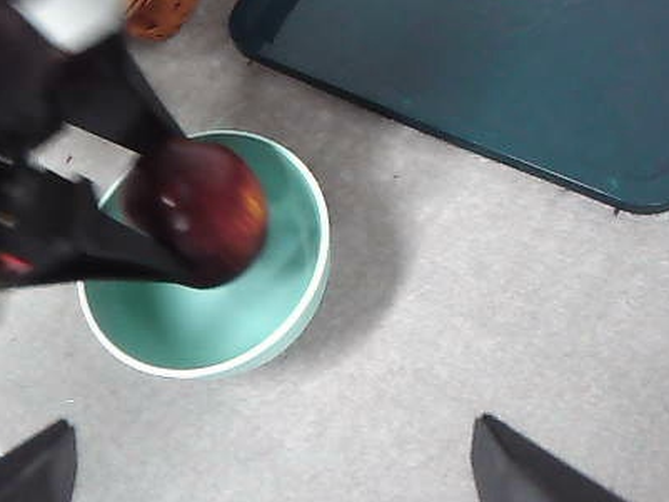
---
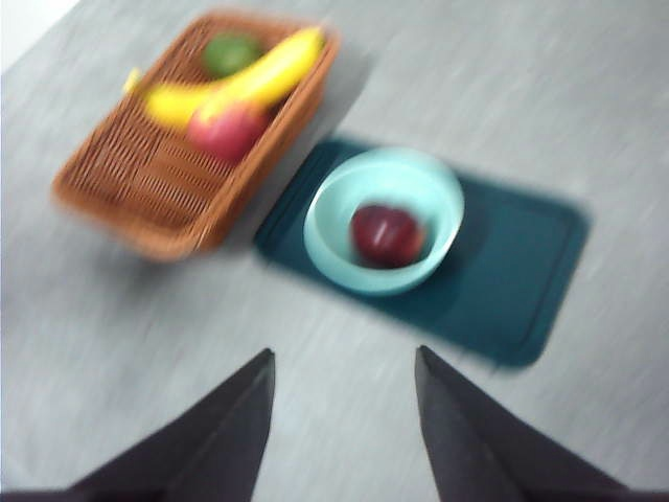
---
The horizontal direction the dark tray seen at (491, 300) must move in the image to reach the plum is left.
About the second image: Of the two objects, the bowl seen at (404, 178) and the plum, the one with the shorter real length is the plum.
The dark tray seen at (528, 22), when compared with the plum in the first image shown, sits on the right.
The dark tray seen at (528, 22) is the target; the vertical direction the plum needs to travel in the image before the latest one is up.
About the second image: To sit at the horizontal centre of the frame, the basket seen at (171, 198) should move right.
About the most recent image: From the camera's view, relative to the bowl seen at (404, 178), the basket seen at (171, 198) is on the left.
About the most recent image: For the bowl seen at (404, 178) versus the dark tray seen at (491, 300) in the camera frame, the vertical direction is up.
